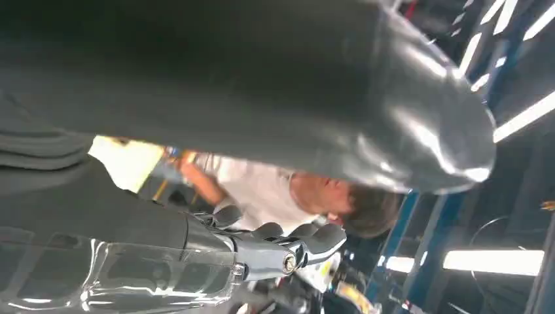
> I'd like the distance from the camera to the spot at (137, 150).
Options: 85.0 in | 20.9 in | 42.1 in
20.9 in
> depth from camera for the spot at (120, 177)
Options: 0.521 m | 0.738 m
0.521 m
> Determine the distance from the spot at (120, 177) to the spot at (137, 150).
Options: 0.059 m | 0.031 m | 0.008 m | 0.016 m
0.059 m
